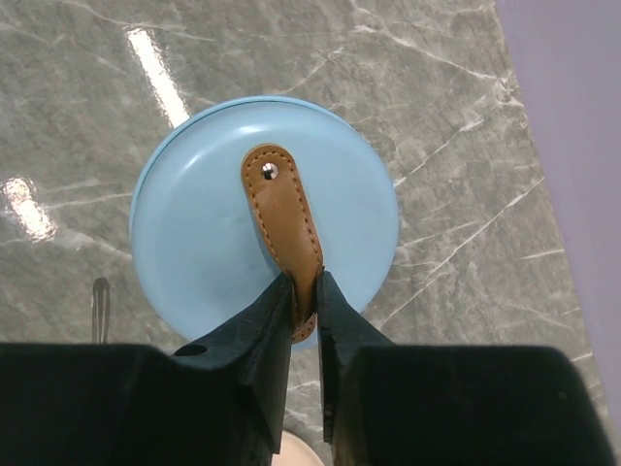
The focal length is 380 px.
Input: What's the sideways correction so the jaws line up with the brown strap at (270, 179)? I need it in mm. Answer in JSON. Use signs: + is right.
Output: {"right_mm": -11}
